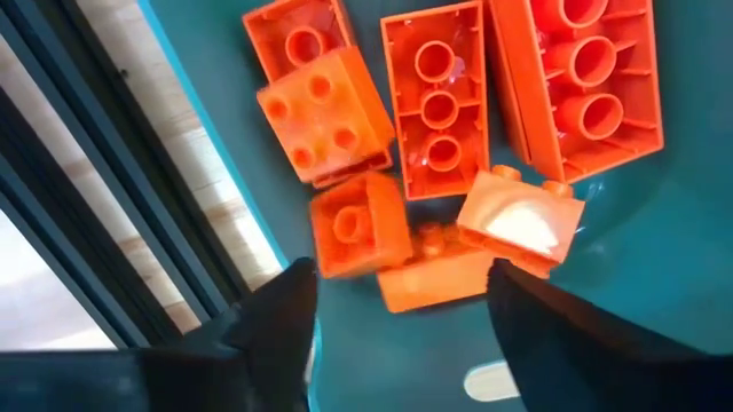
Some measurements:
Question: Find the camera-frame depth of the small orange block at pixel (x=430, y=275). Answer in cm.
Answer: 14.2 cm or so.

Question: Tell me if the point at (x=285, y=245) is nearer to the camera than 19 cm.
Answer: Yes.

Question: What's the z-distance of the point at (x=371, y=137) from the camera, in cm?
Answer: Approximately 11.3 cm.

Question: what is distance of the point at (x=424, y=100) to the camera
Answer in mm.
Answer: That's 124 mm.

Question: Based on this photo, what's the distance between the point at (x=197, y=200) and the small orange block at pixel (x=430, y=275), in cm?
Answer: Roughly 11.5 cm in a straight line.

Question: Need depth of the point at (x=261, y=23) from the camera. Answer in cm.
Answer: It's 12.3 cm away.

